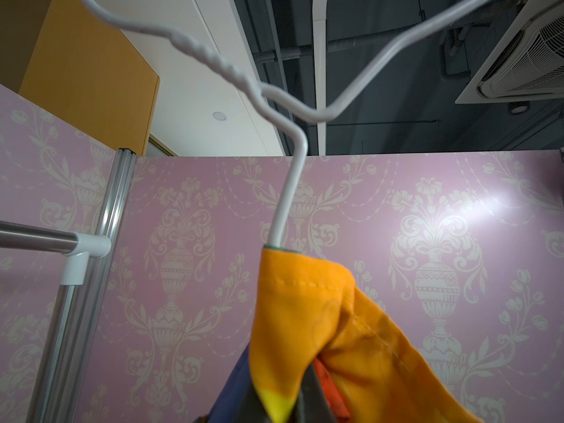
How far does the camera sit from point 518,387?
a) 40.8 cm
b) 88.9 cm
a
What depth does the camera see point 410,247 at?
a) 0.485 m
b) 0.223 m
a
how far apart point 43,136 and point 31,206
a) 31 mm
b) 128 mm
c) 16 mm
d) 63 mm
b
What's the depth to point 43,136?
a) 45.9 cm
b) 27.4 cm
a
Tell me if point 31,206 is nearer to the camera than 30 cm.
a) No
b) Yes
a
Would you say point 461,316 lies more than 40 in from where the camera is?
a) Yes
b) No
b
